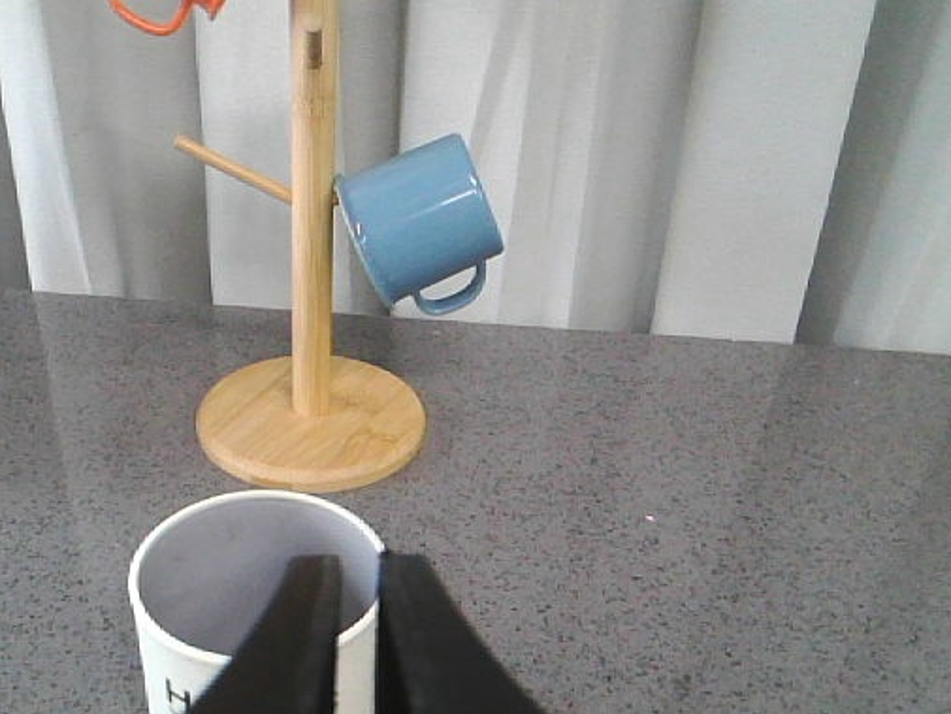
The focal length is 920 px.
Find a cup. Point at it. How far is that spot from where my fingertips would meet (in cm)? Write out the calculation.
Where the fingertips would meet: pixel (377, 652), depth: about 11.7 cm
Cup: pixel (417, 211), depth: about 45.2 cm
Forward = object depth - fingertip depth = 45.2 - 11.7 = 33.5 cm
Right of the fingertips: about 2.8 cm
Down from the fingertips: about -12.3 cm
Straight-line distance = sqrt(forward^2 + right^2 + down^2) = sqrt(33.5^2 + 2.8^2 + (-12.3)^2) = 35.8 cm
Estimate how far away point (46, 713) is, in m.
0.367
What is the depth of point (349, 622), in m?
0.325
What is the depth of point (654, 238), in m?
0.638
